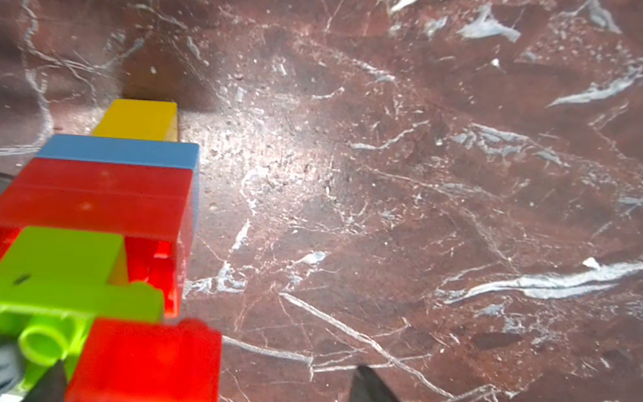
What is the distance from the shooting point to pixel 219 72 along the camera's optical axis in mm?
201

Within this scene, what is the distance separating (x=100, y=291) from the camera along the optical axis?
10.5cm

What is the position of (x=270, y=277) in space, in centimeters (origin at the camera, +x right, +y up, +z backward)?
(-3.3, -4.3, -27.4)

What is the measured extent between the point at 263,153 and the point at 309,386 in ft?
0.58

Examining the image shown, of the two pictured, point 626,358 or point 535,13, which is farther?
point 626,358

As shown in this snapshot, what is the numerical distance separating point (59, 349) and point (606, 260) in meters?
0.29

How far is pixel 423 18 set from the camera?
0.20m

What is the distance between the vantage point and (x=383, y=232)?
26.5 cm

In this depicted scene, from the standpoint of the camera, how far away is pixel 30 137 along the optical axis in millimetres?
202

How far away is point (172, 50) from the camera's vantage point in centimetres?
19.1

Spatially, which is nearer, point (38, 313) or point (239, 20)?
point (38, 313)

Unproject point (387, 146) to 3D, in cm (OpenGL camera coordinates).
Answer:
(3.1, 2.7, -23.6)

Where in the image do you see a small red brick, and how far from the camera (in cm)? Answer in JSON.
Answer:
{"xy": [148, 401], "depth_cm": 9.2}

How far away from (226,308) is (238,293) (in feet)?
0.05

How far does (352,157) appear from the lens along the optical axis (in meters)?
0.24

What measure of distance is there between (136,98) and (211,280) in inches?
4.71

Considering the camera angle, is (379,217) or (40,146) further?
(379,217)

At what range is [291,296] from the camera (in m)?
0.28
